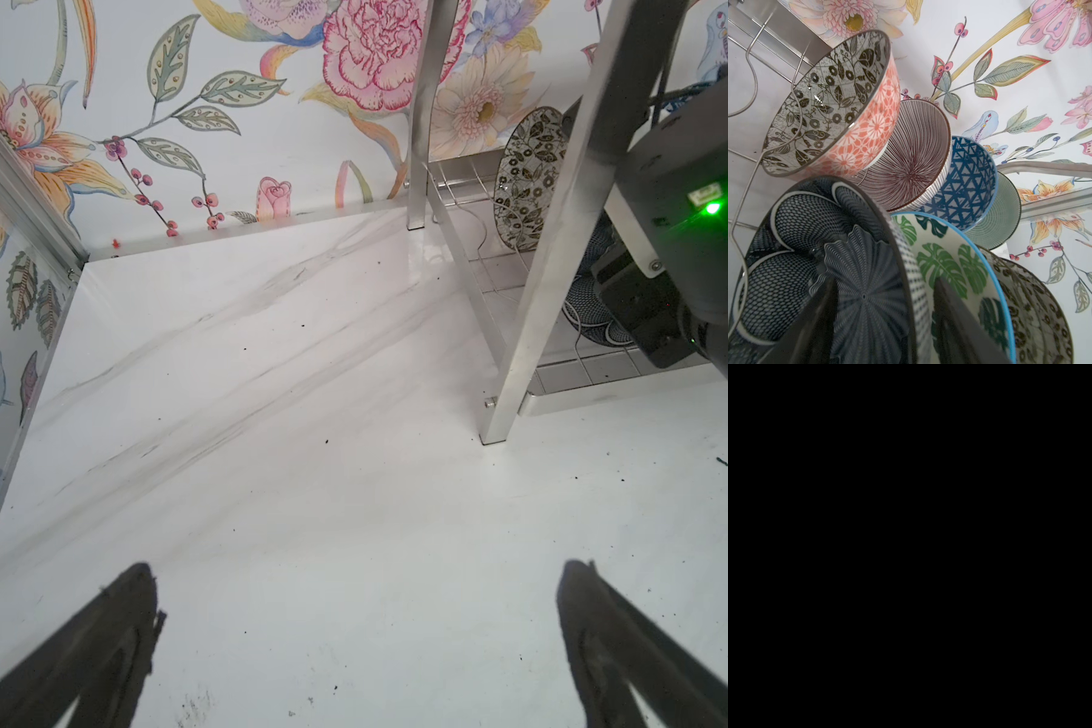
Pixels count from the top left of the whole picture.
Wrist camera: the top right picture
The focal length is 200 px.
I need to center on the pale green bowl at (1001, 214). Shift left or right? From what I can see, right.
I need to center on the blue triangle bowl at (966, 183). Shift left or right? From what I can see, right.
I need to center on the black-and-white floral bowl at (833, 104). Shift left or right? From what I can see, left.
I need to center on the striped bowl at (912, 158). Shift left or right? From what I can see, right.
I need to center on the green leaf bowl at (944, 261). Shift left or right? From what I can see, right.
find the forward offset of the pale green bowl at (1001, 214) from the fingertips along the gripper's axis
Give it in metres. 0.138 m from the fingertips.
